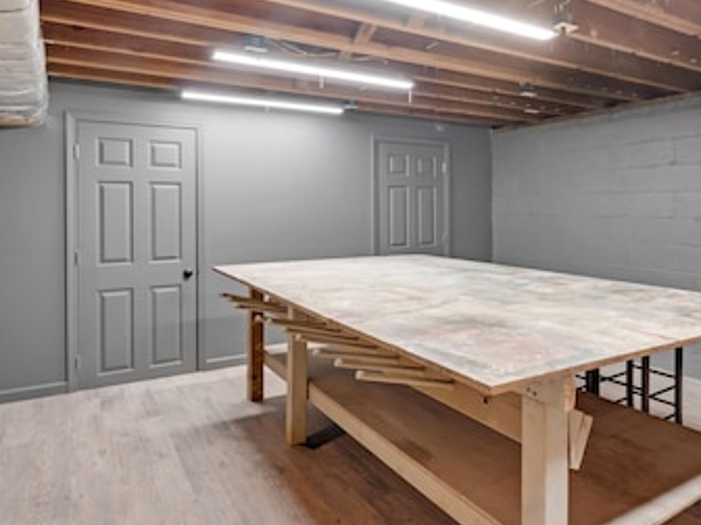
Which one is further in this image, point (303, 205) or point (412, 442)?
point (303, 205)

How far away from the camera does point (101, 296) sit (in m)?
4.54

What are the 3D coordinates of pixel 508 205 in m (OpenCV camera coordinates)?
(1.76, -0.64, 5.80)

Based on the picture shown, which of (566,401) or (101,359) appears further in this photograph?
(101,359)

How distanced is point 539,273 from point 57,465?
277 cm

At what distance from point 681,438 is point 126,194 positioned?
4.07 metres

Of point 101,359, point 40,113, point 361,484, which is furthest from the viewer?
point 101,359

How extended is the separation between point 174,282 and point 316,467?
2.29 m

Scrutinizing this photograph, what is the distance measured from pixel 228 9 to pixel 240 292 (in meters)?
2.70

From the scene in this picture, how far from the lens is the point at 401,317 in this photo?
207 centimetres

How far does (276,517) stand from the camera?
258 cm

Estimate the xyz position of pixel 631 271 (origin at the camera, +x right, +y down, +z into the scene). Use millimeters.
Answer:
(2406, 84, 4350)

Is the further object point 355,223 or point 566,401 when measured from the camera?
point 355,223

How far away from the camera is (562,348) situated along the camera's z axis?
1525 mm

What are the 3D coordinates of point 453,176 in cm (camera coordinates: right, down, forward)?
(115, -95, 581)

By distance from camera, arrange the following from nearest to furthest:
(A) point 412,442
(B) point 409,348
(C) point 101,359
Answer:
1. (B) point 409,348
2. (A) point 412,442
3. (C) point 101,359

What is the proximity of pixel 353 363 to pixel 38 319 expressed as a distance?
326 centimetres

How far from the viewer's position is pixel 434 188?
225 inches

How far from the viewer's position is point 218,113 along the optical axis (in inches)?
186

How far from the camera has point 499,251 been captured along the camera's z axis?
235 inches

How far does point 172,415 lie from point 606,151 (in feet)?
12.9

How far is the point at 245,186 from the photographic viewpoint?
4.91 metres

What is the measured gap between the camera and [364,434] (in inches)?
91.1
